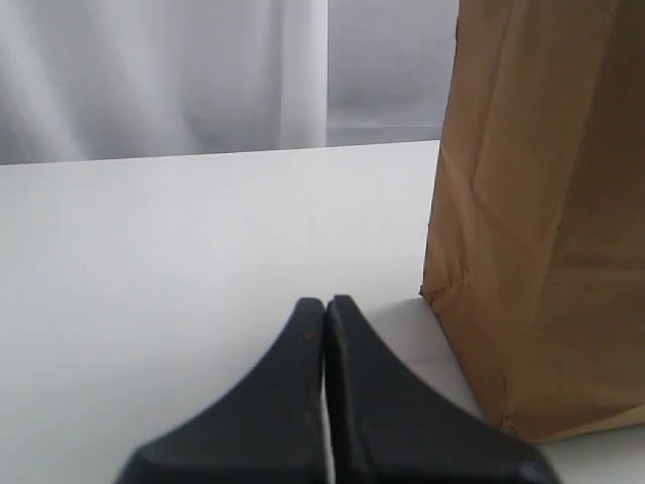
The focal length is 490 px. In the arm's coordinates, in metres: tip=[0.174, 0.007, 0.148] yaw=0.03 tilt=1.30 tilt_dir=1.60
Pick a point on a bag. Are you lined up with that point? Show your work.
Bag: at (534, 274)
Going straight down, the gripper lands: below the picture
Offset right in the picture ~ 0.101 m
Offset up in the picture ~ 0.101 m
Picture right, in the arm's axes = (cos(yaw), sin(yaw)) = (cos(0.03), sin(0.03)) = (1.000, 0.030)
Picture up, in the arm's axes = (-sin(yaw), cos(yaw)) = (-0.030, 1.000)
Move = offset right * picture right + offset up * picture up = 0.101 * (1.000, 0.030) + 0.101 * (-0.030, 1.000) = (0.098, 0.104) m
Goal = tip + move = (0.174, 0.007) + (0.098, 0.104) = (0.272, 0.111) m
Length of the move = sqrt(0.098**2 + 0.104**2) = 0.143 m
Lined up (within 0.02 m)? 0.143 >= 0.02, so no
